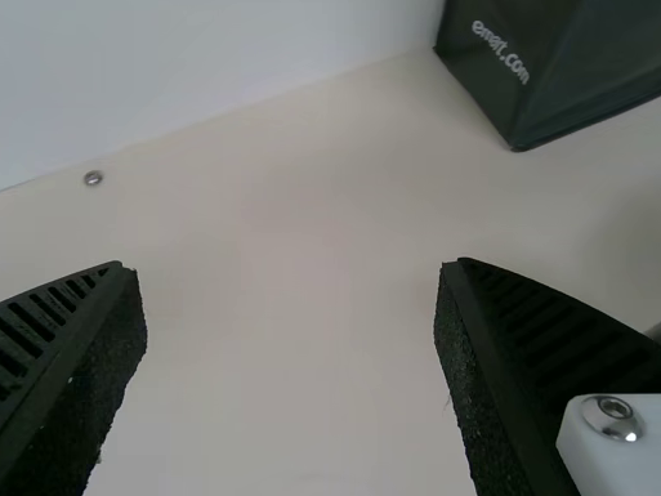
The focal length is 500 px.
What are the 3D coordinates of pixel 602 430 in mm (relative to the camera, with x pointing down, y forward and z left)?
(24, 66, -35)

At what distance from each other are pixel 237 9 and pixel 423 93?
0.172 m

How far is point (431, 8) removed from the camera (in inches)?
16.24

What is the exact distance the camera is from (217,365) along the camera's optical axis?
33.0 centimetres

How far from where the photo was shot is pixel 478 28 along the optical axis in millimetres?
383

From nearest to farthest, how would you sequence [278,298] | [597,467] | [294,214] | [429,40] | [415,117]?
[597,467] < [278,298] < [294,214] < [415,117] < [429,40]

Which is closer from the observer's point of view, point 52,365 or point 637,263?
point 52,365

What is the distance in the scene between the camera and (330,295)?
0.350 m

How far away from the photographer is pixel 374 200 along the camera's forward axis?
382 millimetres

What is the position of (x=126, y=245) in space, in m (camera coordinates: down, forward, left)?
(-0.002, 0.365, 0.149)

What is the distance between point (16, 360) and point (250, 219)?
0.294 meters

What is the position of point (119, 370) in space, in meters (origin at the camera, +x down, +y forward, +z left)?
(0.026, 0.105, 0.044)

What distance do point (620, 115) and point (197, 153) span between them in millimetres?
352

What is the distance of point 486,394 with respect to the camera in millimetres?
84

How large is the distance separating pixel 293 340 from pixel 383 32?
0.263m

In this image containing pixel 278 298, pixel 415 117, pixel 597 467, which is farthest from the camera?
pixel 415 117

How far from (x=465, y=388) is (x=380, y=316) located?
0.814 ft

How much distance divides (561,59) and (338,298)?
220 mm

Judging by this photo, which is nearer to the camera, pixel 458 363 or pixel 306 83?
pixel 458 363

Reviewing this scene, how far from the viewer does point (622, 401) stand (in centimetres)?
7.0

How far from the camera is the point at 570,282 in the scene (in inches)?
13.96

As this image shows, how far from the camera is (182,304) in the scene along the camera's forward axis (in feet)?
1.139

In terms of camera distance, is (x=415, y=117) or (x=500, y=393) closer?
(x=500, y=393)
